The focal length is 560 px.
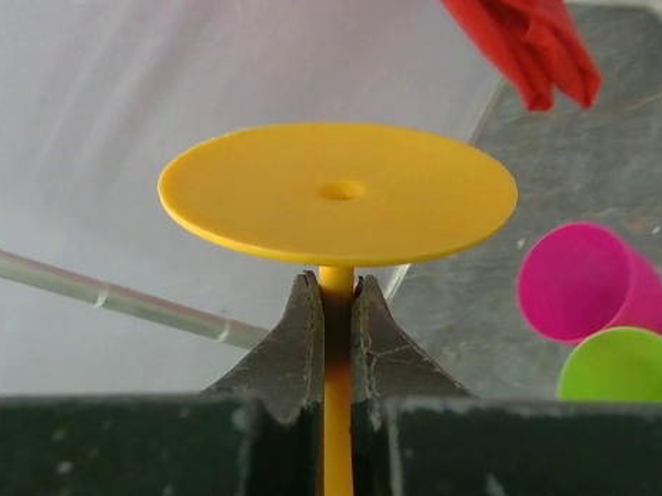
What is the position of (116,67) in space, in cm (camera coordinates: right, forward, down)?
(-22.5, 58.4, -18.9)

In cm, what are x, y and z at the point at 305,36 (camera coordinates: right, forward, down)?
(-3.1, 66.0, -25.3)

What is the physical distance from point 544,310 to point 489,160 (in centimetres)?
29.9

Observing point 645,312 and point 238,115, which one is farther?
point 238,115

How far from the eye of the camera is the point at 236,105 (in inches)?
25.71

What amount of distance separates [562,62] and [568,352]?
0.280 metres

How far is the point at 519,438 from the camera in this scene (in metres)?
0.033

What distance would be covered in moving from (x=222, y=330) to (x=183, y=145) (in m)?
0.235

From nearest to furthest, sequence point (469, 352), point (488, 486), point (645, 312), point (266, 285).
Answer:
1. point (488, 486)
2. point (645, 312)
3. point (469, 352)
4. point (266, 285)

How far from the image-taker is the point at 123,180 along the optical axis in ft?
2.056

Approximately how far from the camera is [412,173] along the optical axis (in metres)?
0.124

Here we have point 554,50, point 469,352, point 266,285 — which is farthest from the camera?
point 266,285

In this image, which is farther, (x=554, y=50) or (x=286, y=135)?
(x=554, y=50)

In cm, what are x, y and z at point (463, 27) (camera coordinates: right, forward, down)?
(8.6, 35.2, -14.2)

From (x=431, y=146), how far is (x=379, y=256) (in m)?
0.052

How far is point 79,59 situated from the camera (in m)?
0.567

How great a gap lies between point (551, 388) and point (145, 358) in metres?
0.478

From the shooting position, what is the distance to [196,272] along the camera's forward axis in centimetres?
70.1

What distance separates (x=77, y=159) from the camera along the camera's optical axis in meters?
0.599

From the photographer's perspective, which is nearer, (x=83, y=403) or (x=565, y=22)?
(x=83, y=403)

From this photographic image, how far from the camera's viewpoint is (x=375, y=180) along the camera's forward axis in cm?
12.1

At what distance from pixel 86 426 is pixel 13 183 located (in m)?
0.634

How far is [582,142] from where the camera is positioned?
1.936 feet
